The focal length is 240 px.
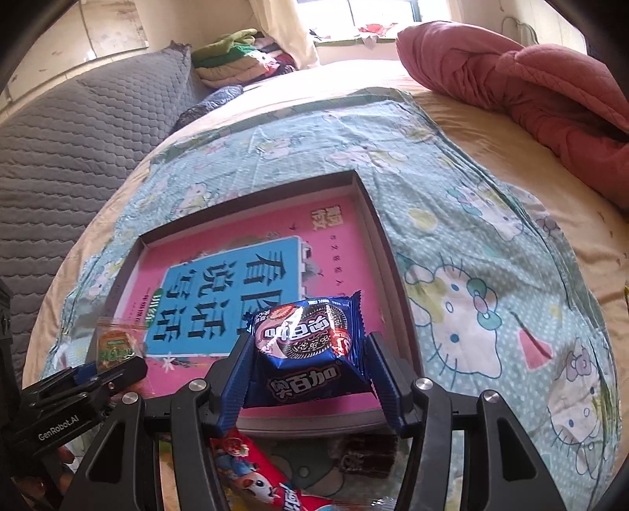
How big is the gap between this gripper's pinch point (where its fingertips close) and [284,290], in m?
0.07

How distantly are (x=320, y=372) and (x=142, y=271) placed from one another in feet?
0.94

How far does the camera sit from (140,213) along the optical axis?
1.275ft

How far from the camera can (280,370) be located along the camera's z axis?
0.10m

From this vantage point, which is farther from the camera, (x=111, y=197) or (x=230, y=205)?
(x=111, y=197)

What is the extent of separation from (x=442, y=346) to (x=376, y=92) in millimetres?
605

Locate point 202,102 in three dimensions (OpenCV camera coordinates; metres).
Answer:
(-0.549, -0.867, 0.890)

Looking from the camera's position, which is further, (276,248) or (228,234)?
(228,234)

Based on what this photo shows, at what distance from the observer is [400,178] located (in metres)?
0.26

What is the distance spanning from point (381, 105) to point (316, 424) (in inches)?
23.02

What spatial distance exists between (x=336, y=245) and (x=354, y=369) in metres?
0.13

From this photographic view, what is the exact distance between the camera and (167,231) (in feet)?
0.91

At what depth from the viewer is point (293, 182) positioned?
0.796ft

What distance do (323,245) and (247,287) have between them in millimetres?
77

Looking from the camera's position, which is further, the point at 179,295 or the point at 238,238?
the point at 238,238

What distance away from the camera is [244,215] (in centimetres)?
26.8

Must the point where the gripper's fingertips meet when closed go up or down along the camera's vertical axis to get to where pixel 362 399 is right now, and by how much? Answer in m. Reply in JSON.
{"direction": "down", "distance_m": 0.036}

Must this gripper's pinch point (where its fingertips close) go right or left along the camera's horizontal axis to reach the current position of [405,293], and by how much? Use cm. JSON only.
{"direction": "right", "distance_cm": 5.3}

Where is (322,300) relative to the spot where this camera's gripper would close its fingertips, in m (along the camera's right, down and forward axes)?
(0.005, -0.023, 0.004)

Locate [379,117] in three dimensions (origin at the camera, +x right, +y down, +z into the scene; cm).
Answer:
(13.5, -31.5, 39.3)

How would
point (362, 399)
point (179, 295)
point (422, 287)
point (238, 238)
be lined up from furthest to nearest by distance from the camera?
1. point (238, 238)
2. point (179, 295)
3. point (422, 287)
4. point (362, 399)

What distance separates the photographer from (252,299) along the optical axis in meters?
0.20

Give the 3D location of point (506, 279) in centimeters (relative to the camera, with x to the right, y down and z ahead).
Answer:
(16.7, 0.3, 15.8)

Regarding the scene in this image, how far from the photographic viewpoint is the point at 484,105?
1.224 feet

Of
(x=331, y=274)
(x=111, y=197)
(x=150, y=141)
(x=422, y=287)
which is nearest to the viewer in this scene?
(x=422, y=287)

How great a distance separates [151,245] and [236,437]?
11.69 inches

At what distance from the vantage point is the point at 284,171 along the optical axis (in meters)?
0.32
